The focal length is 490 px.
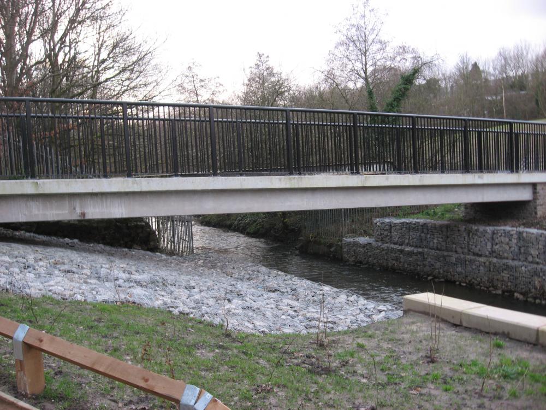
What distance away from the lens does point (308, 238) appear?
26.0m

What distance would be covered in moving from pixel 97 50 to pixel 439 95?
23175 mm

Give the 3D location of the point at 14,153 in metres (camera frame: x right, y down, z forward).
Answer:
(-5.31, -1.05, 10.02)

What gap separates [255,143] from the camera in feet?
40.4

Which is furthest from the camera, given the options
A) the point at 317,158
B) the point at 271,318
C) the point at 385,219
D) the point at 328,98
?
the point at 328,98

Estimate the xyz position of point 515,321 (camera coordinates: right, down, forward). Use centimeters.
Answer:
(297, 142, 597)

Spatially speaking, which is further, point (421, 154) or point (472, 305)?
point (421, 154)

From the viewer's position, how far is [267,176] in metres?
11.8

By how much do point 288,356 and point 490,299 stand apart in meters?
12.2

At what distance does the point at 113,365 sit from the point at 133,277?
700 cm

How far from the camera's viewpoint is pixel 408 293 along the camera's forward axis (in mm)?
16219

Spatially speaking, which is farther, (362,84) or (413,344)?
(362,84)

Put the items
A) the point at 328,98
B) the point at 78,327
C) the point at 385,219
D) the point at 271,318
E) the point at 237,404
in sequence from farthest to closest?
the point at 328,98 → the point at 385,219 → the point at 271,318 → the point at 78,327 → the point at 237,404

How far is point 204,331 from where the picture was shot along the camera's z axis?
672 cm

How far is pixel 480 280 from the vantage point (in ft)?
57.1

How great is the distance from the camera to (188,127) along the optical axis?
1168cm

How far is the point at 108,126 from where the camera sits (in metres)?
11.9

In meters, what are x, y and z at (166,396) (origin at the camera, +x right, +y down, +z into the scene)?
(-0.69, 1.24, 3.15)

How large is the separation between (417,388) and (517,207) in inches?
606

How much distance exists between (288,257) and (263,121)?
13031 mm

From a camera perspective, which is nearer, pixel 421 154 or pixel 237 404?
pixel 237 404

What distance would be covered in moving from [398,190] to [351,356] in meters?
9.00

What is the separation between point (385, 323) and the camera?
24.2ft
